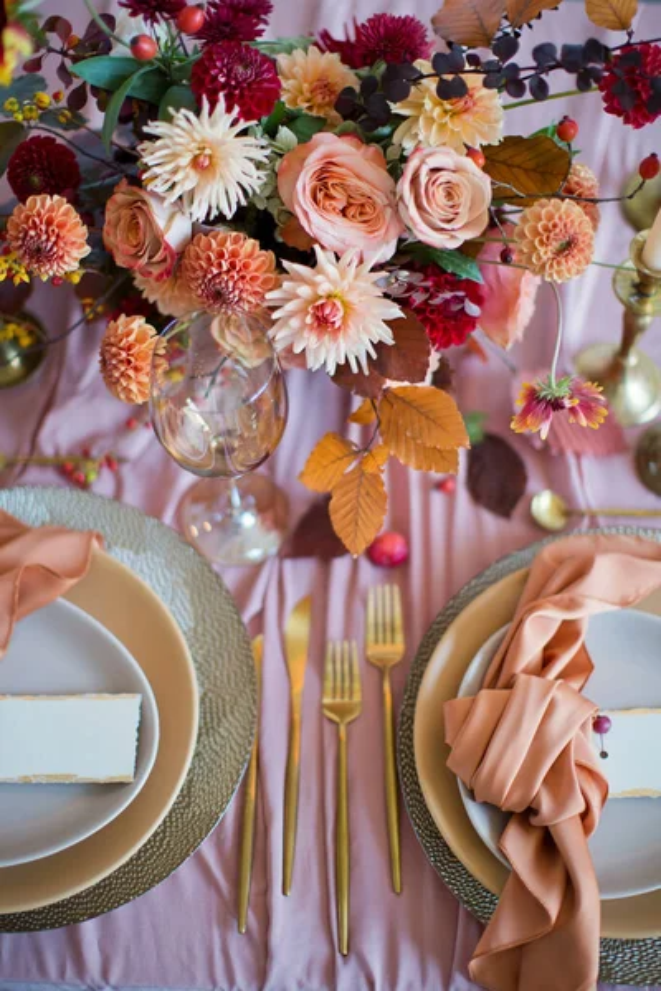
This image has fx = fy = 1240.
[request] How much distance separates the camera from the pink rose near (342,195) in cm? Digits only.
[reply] 70.8
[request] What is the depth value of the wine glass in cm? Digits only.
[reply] 77.9
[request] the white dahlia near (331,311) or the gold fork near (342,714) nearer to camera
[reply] white dahlia
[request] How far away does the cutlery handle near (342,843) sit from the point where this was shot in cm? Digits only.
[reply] 77.8
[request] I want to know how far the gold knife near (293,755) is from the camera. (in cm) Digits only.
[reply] 80.9
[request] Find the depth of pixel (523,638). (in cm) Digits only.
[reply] 76.3
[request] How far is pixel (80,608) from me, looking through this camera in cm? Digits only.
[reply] 81.9
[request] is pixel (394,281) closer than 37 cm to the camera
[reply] Nope
